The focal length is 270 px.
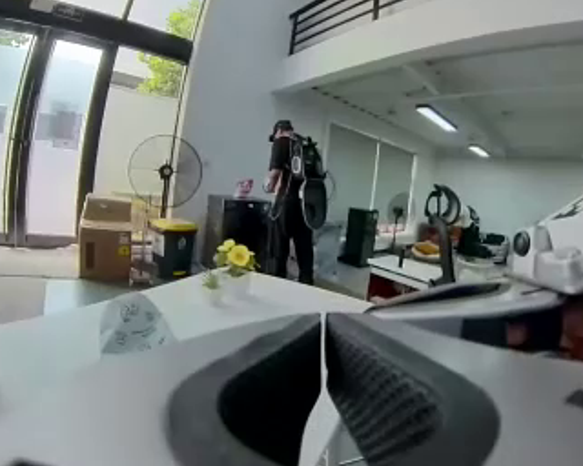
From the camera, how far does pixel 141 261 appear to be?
8.710 feet

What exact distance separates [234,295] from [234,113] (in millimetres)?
3048

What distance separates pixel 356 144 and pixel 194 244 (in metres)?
3.451

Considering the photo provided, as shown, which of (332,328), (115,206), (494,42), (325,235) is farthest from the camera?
(325,235)

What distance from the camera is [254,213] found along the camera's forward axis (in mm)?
2975

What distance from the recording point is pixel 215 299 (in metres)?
0.730

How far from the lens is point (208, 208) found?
10.170ft

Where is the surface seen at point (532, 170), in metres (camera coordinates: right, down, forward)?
(4.767, -1.059, 4.142)

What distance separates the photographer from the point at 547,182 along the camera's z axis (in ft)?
12.984

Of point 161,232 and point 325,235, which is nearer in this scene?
point 161,232

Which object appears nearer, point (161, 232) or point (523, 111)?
point (161, 232)

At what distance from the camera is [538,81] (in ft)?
6.506

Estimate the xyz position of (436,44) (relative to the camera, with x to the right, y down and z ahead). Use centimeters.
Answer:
(115.8, -148.7, 167.6)

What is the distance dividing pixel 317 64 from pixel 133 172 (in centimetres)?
246.9

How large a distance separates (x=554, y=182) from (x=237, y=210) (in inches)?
224.68

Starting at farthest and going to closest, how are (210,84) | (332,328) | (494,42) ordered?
1. (210,84)
2. (494,42)
3. (332,328)

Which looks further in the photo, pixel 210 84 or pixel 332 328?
pixel 210 84

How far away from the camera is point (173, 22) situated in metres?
2.733

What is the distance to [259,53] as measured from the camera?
3.202m

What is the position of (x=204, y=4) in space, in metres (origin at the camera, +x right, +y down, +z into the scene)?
(-1.211, -2.888, 2.733)

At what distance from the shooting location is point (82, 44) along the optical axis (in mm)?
2257

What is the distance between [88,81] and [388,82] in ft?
12.147

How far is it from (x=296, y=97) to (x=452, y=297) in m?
4.075
